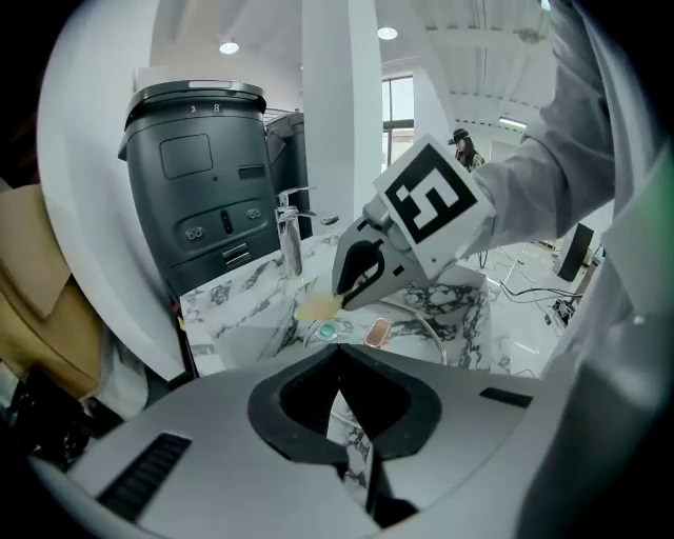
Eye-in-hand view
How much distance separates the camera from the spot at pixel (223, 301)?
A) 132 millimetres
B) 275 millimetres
B
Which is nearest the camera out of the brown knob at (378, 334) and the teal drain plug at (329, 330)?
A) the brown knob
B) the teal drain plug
A
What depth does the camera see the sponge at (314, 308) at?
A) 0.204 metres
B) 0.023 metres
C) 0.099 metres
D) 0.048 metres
A
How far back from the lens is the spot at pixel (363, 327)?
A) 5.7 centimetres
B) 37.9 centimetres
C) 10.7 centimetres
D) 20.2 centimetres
B
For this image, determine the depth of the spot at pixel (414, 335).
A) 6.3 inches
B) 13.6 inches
B
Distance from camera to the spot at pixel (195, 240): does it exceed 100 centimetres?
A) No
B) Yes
A
